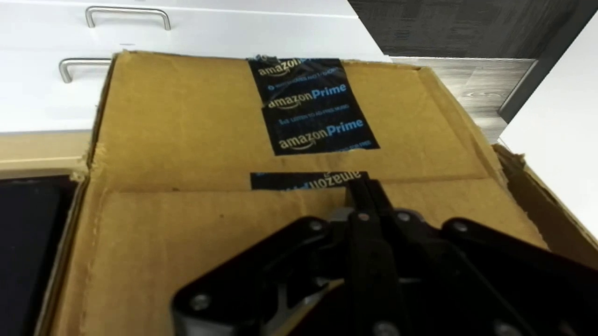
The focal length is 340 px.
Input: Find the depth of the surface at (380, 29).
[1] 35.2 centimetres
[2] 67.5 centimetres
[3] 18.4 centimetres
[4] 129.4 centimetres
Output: [4] 129.4 centimetres
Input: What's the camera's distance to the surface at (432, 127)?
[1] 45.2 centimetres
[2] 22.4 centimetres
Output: [2] 22.4 centimetres
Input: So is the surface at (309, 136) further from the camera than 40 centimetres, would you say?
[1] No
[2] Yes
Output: [1] No
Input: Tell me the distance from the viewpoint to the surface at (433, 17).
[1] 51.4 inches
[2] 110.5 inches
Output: [1] 51.4 inches
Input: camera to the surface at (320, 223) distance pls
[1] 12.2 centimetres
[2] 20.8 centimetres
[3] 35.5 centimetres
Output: [1] 12.2 centimetres
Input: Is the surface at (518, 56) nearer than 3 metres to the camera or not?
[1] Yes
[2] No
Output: [1] Yes
